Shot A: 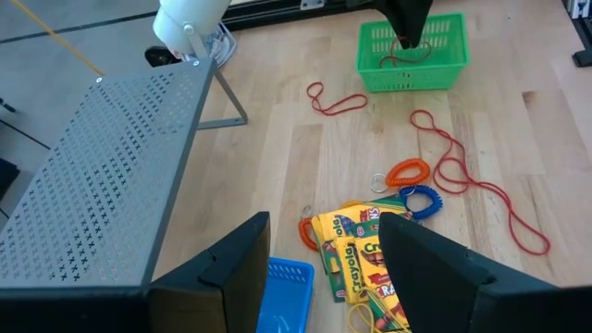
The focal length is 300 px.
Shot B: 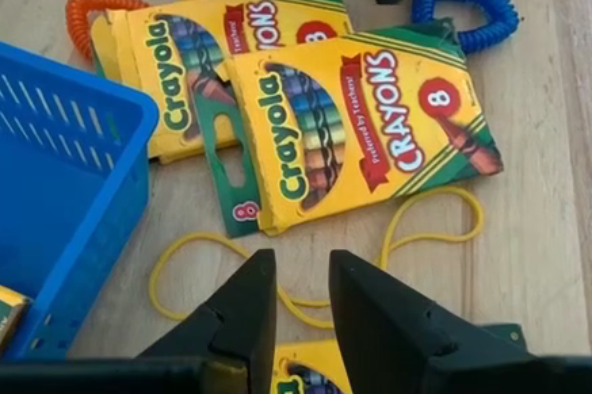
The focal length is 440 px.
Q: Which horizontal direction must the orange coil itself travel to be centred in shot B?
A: right
